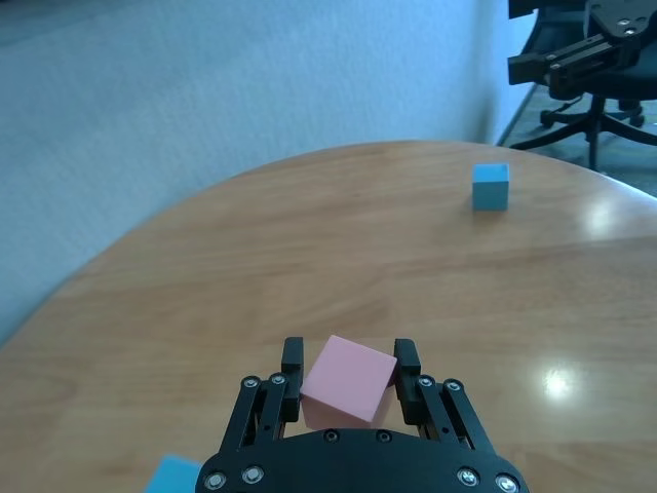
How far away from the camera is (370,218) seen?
392mm

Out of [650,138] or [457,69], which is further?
[650,138]

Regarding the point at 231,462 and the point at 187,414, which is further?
the point at 187,414

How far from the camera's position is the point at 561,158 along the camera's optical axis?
5.644 ft

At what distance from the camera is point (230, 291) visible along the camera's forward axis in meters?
0.357

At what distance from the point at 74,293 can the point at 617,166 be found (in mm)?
1924

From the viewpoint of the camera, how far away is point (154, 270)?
40.8 cm

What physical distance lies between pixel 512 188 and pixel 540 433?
23.7cm

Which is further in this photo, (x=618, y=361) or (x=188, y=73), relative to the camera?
(x=188, y=73)

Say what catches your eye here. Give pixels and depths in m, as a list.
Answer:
- table (575,308): 0.266 m

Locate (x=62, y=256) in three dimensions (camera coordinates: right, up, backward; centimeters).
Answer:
(-27.9, -0.6, -42.6)

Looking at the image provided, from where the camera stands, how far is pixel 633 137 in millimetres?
1586

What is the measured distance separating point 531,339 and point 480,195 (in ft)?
0.477

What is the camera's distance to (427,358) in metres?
0.262

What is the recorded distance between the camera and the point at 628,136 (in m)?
1.591

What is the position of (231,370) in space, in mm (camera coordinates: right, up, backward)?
(-67, -87, -291)

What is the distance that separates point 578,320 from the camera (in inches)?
10.15

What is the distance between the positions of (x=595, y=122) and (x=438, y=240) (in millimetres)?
1629
